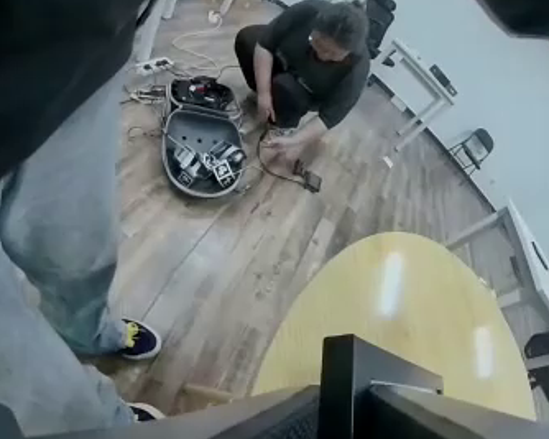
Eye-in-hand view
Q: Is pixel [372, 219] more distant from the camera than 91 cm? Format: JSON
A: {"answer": true}
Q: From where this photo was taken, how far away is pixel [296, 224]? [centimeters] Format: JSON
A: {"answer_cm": 126.6}
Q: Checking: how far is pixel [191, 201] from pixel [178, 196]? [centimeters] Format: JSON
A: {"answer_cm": 5.8}
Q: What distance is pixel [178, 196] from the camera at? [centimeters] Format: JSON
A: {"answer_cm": 107.7}
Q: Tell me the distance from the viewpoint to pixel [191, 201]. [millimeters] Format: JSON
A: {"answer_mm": 1091}
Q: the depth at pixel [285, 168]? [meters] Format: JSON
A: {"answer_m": 1.465}
